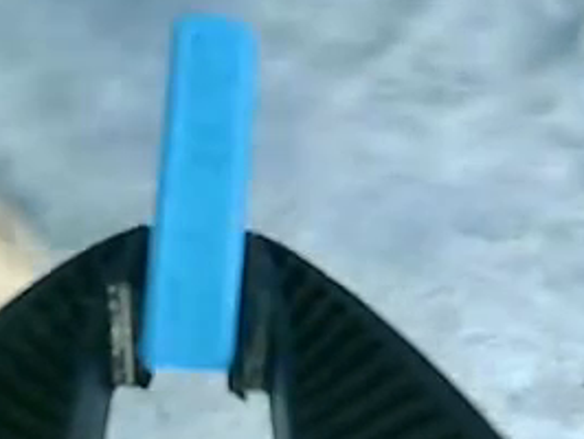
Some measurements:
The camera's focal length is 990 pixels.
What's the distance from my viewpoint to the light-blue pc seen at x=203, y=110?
It's 10.5 centimeters away.
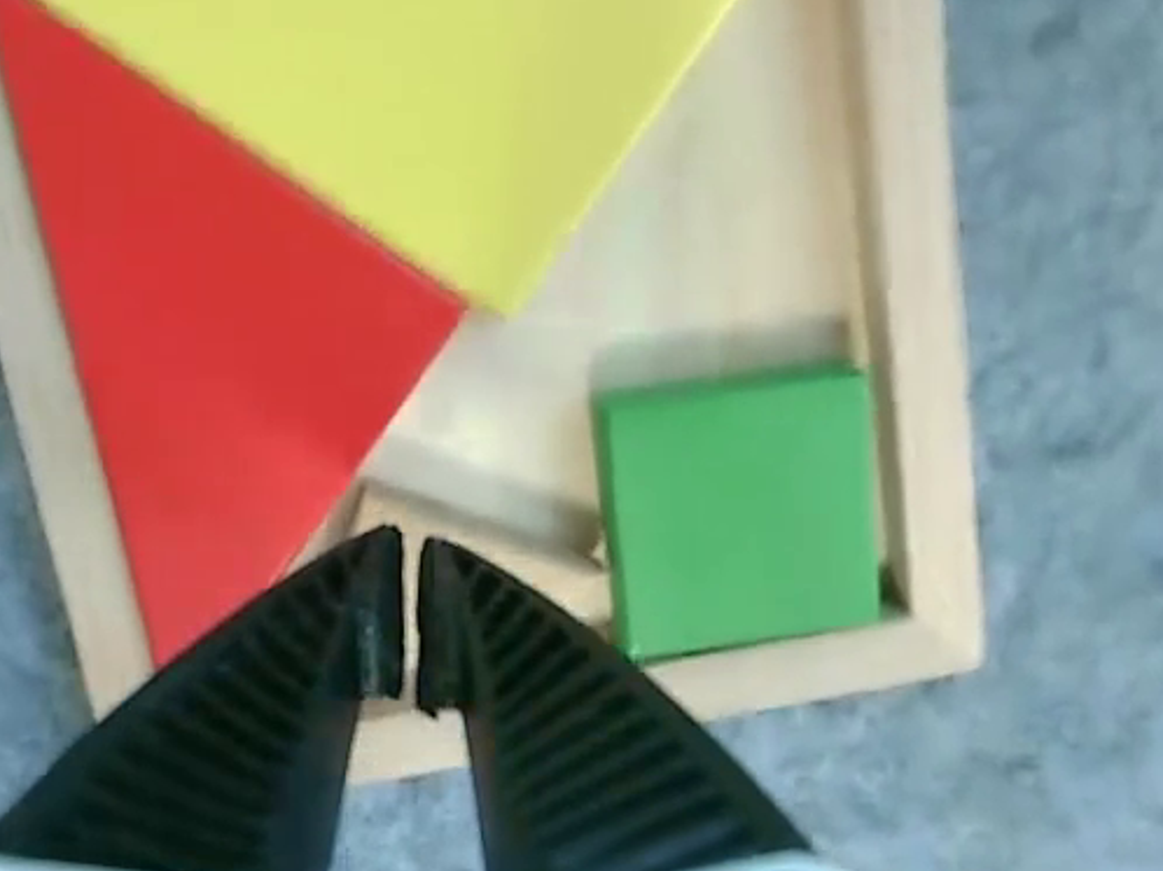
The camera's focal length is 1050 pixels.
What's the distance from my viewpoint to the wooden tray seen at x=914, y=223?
It's 13.4 centimeters away.
